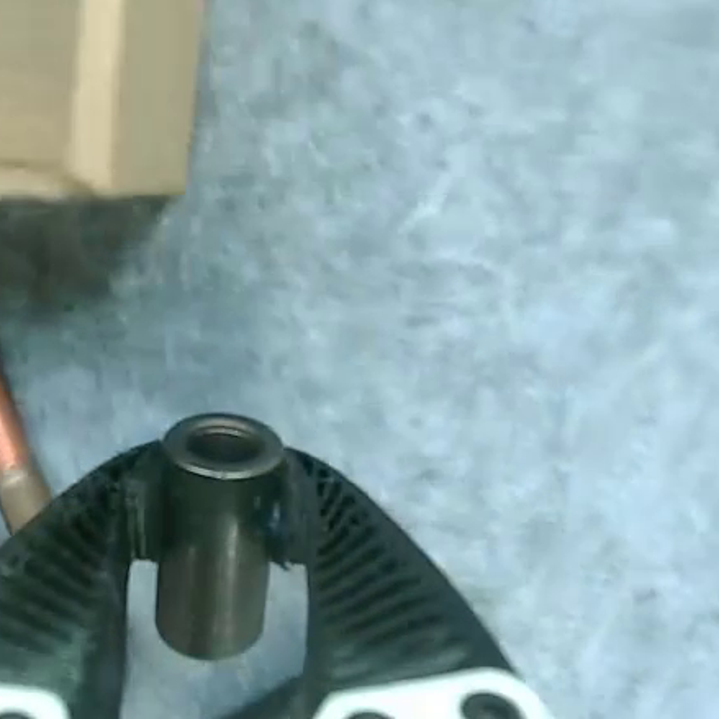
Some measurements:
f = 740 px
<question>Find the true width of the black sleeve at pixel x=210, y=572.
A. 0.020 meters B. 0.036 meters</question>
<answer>A</answer>
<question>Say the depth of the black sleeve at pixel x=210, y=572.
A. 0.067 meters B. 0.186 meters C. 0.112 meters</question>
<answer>C</answer>
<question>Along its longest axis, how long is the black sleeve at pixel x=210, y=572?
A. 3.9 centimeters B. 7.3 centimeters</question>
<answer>A</answer>
